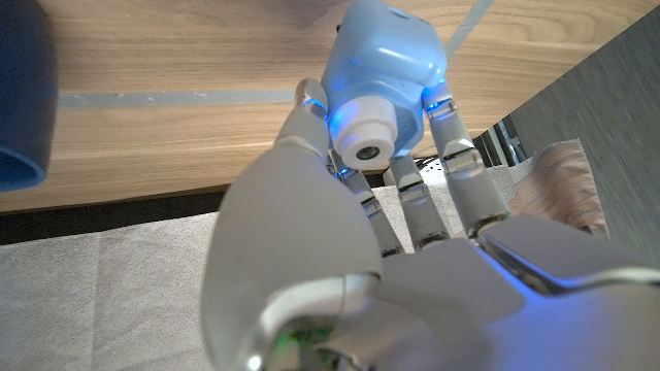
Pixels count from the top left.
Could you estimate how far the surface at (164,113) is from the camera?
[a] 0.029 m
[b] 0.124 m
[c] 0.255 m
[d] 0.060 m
[c] 0.255 m
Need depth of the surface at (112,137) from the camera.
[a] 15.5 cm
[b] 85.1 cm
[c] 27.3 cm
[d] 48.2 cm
[c] 27.3 cm
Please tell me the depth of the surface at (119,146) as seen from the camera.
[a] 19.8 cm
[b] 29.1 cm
[b] 29.1 cm
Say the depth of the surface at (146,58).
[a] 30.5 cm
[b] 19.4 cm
[b] 19.4 cm
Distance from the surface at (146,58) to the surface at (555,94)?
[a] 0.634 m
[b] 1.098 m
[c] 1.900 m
[c] 1.900 m
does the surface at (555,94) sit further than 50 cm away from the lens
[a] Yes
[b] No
[a] Yes
